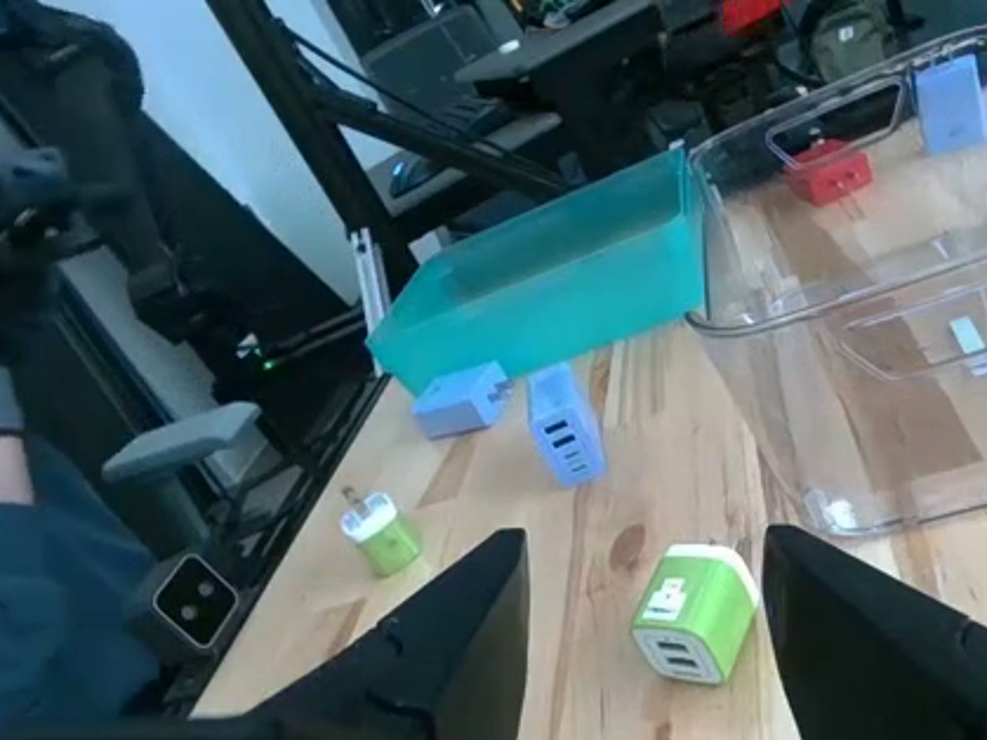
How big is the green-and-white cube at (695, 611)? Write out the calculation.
Actual span ≈ 5.0 cm
Edges: (669, 675), (723, 547)
Span in the image = √((723 − 669)² + (675 − 547)²) = 139 px
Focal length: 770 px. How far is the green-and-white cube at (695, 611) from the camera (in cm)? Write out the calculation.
Distance = focal length × actual span / span in the image = 770 × 5.0 / 139 = 27.7 cm
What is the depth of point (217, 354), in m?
0.855
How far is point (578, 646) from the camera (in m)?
0.318
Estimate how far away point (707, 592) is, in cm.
26.6
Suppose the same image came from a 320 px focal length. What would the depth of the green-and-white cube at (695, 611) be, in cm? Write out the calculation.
Distance = focal length × actual span / span in the image = 320 × 5.0 / 139 = 11.5 cm
